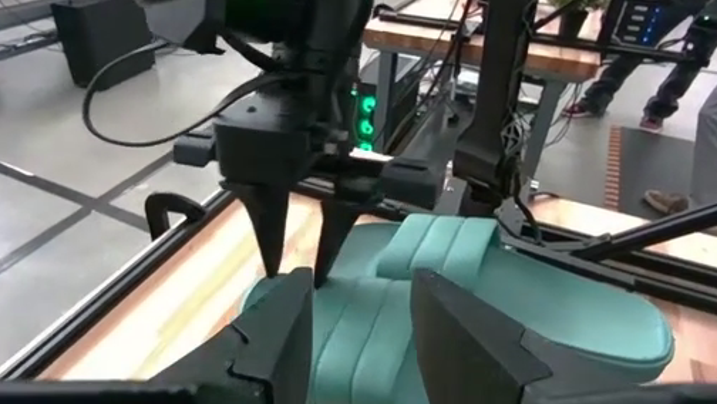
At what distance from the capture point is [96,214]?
2129 mm

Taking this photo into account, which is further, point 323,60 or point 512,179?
point 512,179

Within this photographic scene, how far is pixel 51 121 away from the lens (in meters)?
2.87

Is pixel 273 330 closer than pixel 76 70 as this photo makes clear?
Yes

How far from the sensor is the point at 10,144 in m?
2.63

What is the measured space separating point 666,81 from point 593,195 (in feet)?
3.97

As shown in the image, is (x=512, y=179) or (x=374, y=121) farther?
(x=374, y=121)

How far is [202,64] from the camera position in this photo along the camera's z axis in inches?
148.85

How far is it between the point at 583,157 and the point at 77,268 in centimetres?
266.0

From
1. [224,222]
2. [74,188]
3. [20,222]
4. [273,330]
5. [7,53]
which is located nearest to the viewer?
[273,330]

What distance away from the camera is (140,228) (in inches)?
80.94

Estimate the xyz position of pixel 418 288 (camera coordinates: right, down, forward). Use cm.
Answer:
(1.3, 1.9, 10.0)

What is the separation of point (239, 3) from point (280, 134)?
6.6 cm

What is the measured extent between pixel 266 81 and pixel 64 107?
347.1 centimetres

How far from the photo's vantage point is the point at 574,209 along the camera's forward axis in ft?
2.47

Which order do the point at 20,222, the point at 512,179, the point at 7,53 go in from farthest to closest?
the point at 7,53 > the point at 20,222 > the point at 512,179

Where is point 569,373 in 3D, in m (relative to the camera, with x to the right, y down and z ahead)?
(0.027, 0.022, 0.061)

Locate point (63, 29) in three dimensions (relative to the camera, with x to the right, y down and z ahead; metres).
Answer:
(-2.069, -1.213, 3.093)

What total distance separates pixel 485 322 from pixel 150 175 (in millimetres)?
2615

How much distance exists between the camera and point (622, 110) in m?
3.25

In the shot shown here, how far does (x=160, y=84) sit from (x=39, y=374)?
336.3 centimetres

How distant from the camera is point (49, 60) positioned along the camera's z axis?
3671 mm

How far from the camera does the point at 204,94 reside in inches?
129.92
